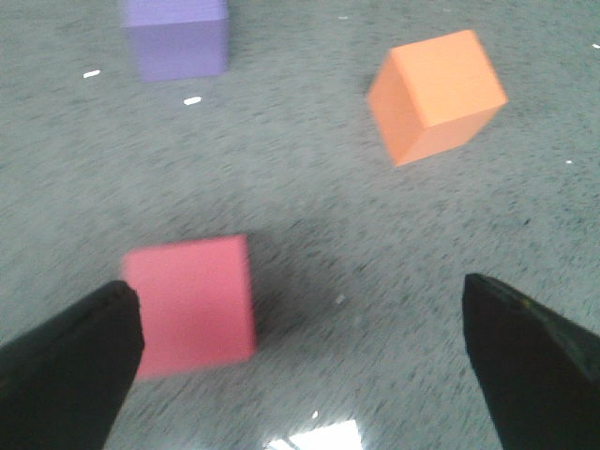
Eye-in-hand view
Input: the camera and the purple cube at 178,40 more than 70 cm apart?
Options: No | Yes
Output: No
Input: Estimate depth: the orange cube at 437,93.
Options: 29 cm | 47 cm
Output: 29 cm
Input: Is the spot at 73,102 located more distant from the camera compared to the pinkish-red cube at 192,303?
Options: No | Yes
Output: Yes
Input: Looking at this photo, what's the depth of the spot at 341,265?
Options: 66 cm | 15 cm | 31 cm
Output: 31 cm
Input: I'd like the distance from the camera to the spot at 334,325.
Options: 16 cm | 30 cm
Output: 30 cm
